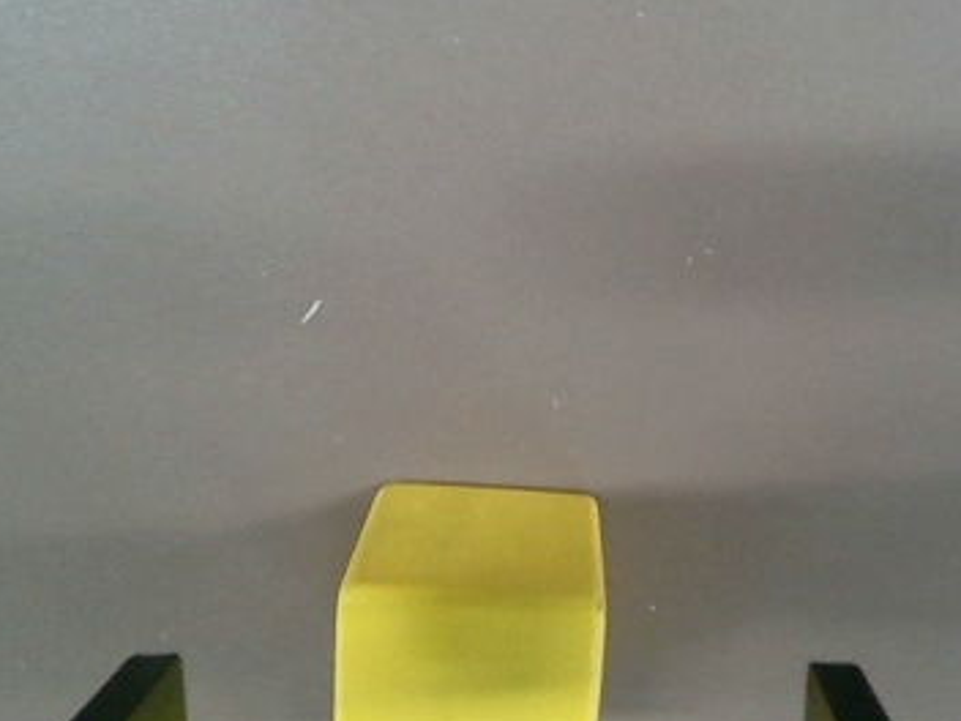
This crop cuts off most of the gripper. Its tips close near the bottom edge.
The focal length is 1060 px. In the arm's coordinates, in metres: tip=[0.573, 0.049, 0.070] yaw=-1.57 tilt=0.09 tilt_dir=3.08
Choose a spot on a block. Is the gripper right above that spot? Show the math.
Block: at (473, 659)
Where the gripper would land: (516, 580)
Error right in the image ≈ -0.008 m
Error up in the image ≈ -0.013 m
Image right, in the arm's axes = (cos(yaw), sin(yaw)) = (cos(-1.57), sin(-1.57)) = (0.001, -1.000)
Image up, in the arm's axes = (-sin(yaw), cos(yaw)) = (1.000, 0.001)
Move = error right × image right + error up × image up = -0.008 × (0.001, -1.000) + (-0.013) × (1.000, 0.001) = (-0.013, 0.008) m
New position = tip + move = (0.573, 0.049) + (-0.013, 0.008) = (0.560, 0.057) m
Distance to move = √((-0.013)² + 0.008²) = 0.015 m
Lined up (within 0.02 m)? 0.015 < 0.02, so yes
